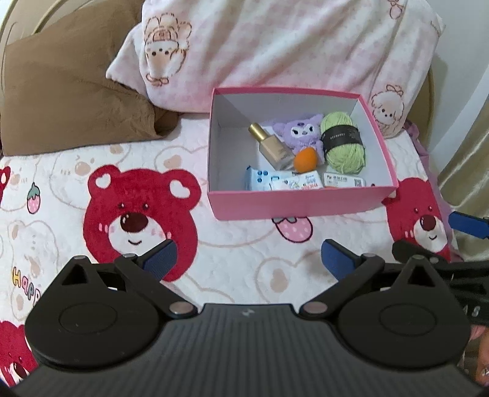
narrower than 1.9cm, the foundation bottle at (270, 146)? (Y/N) N.
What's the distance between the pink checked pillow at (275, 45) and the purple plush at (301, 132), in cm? 17.4cm.
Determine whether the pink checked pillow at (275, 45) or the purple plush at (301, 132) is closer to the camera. The pink checked pillow.
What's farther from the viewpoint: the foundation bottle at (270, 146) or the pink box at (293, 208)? The foundation bottle.
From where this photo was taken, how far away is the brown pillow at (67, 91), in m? 0.346m.
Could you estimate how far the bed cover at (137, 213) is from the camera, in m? 0.374m.
